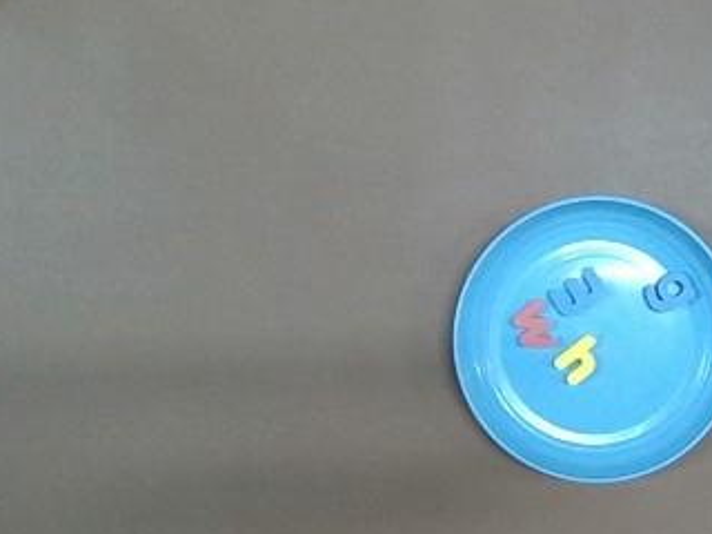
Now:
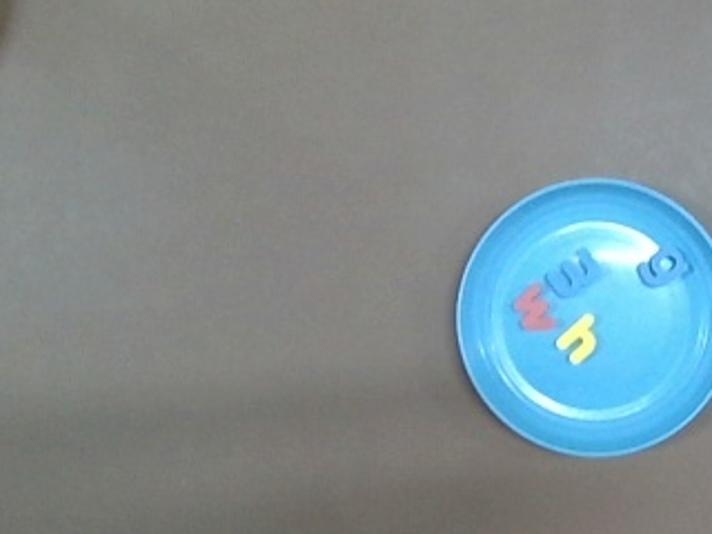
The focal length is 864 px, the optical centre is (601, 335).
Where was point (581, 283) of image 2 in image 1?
[584, 302]
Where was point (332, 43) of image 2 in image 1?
[343, 33]
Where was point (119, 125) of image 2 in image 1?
[109, 102]
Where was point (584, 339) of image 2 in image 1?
[583, 360]
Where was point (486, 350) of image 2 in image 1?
[481, 368]
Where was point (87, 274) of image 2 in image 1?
[65, 256]
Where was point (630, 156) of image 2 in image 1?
[645, 175]
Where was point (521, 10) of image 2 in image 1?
[543, 15]
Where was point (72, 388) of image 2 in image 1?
[40, 374]
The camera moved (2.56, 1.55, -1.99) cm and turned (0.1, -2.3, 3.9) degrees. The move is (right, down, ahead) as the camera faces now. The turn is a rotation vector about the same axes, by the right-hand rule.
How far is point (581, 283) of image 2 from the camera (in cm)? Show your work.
Same point in image 1: (584, 302)
Lens distortion: small
Without the rotation = (584, 302) rotated by (-0.1, 2.3, -3.9) degrees = (617, 304)
Parallax in x = 617 - 581 = 36 px
Pixels from centre = 617 - 601 = 16 px
Depth = (focal length · move right - pixels from centre · move ahead) / parallax = (864 · 2.56 - 16 · (-1.99)) / 36 = (2211.84 - (-31.84)) / 36 = 2243.68 / 36 = 62.3 cm
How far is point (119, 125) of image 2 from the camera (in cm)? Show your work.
Same point in image 1: (109, 102)
Lens distortion: small
Without the rotation = (109, 102) rotated by (-0.1, 2.3, -3.9) degrees = (140, 141)
Parallax in x = 140 - 119 = 21 px
Pixels from centre = 140 - 601 = -461 px
Depth = (focal length · move right - pixels from centre · move ahead) / parallax = (864 · 2.56 - (-461) · (-1.99)) / 21 = (2211.84 - 917.39) / 21 = 1294.45 / 21 = 61.6 cm
